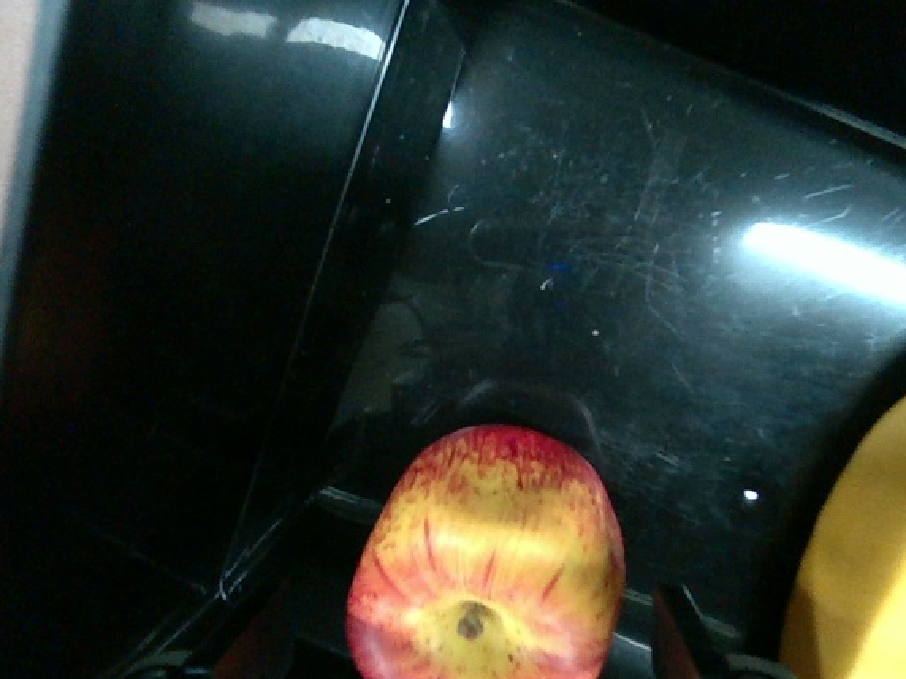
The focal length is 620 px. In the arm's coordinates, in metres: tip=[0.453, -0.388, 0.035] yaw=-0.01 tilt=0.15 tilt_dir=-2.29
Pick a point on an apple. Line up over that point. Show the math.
Apple: pixel (490, 584)
Where the gripper would land: (471, 618)
Gap right in the image ≈ 0.010 m
Gap up in the image ≈ 0.027 m
Image right, in the arm's axes = (cos(yaw), sin(yaw)) = (cos(-0.01), sin(-0.01)) = (1.000, -0.010)
Image up, in the arm's axes = (-sin(yaw), cos(yaw)) = (0.010, 1.000)
Move = gap right × image right + gap up × image up = 0.010 × (1.000, -0.010) + 0.027 × (0.010, 1.000) = (0.010, 0.027) m
Goal = tip + move = (0.453, -0.388) + (0.010, 0.027) = (0.463, -0.361) m
Distance to move = √(0.010² + 0.027²) = 0.029 m
Lined up before the move (within 0.02 m)? 0.029 ≥ 0.02, so no
